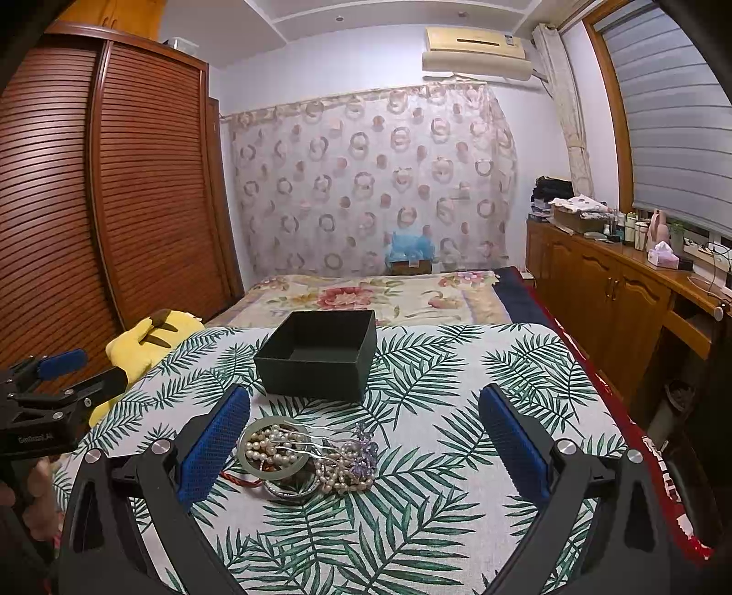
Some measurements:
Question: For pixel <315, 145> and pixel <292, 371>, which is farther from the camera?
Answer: pixel <315, 145>

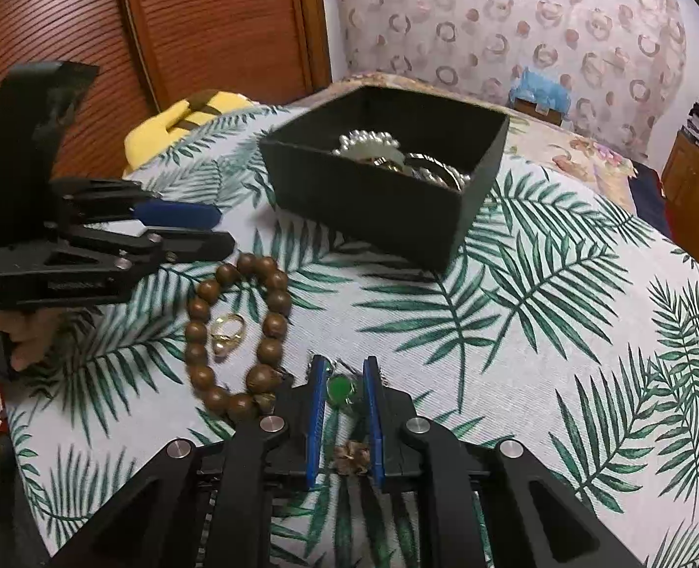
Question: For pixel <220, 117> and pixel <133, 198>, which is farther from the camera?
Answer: pixel <220, 117>

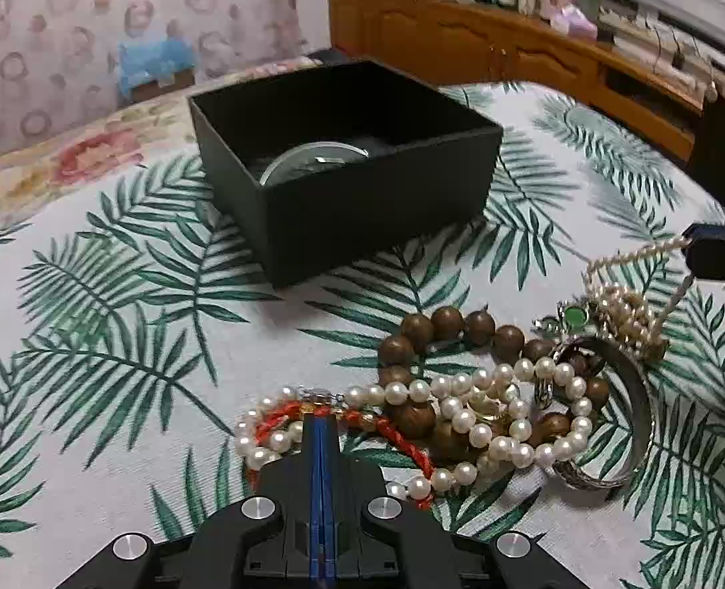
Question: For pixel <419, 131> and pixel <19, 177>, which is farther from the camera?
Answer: pixel <19, 177>

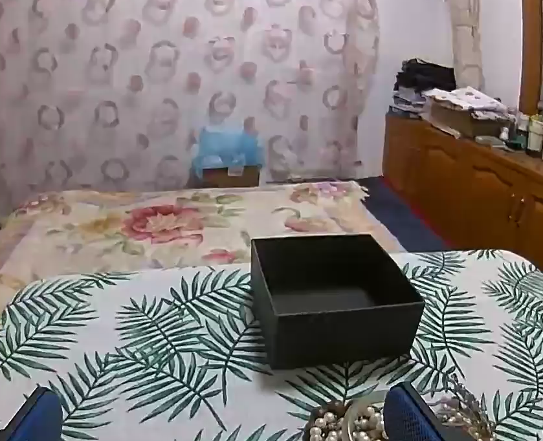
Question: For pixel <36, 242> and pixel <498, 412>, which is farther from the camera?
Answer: pixel <36, 242>

